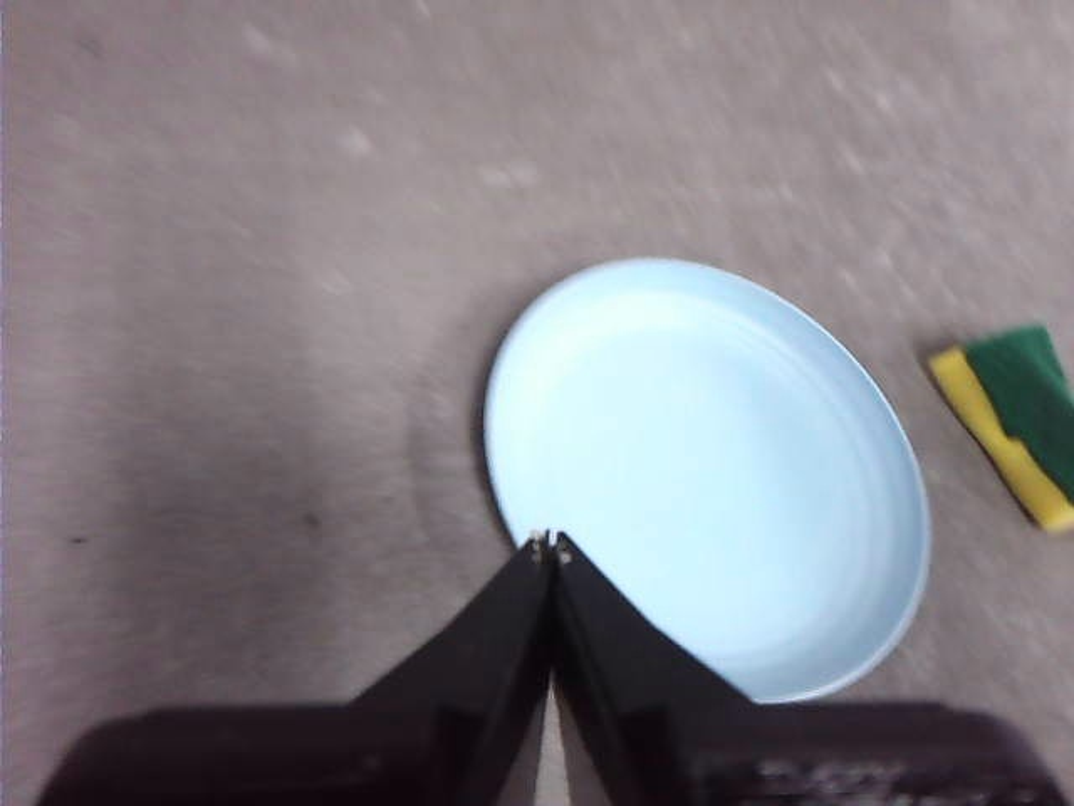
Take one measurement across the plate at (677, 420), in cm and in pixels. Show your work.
Real size ≈ 21.0 cm
Edges: (511, 329), (919, 598)
Size in pixels = √((919 - 511)² + (598 - 329)²) = 489 px
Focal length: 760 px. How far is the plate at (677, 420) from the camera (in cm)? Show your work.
Distance from the camera = focal length × real size / size in pixels = 760 × 21.0 / 489 = 32.6 cm
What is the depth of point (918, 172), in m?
0.525
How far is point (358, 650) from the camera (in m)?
0.265
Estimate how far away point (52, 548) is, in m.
0.252
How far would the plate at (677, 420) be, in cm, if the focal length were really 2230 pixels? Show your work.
Distance from the camera = focal length × real size / size in pixels = 2230 × 21.0 / 489 = 95.8 cm
